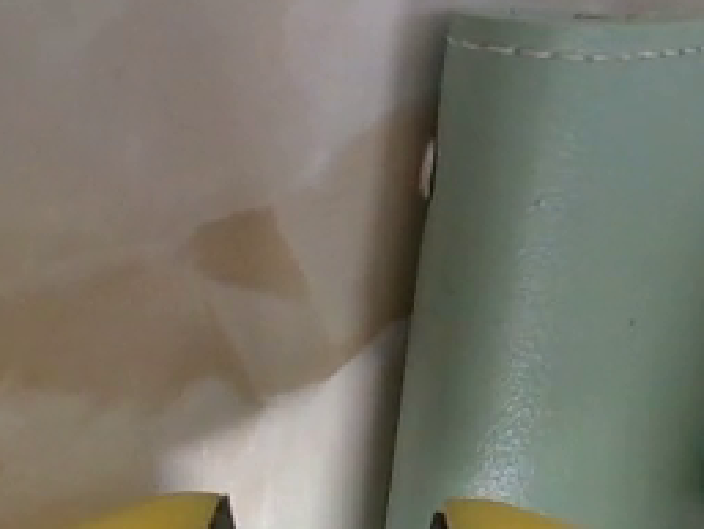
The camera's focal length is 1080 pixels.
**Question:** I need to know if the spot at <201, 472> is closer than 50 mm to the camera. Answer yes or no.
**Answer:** no

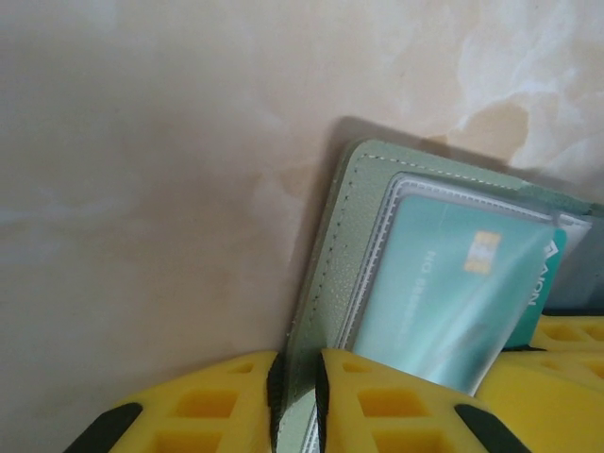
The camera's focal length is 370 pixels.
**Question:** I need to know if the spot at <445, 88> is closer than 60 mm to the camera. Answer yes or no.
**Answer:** no

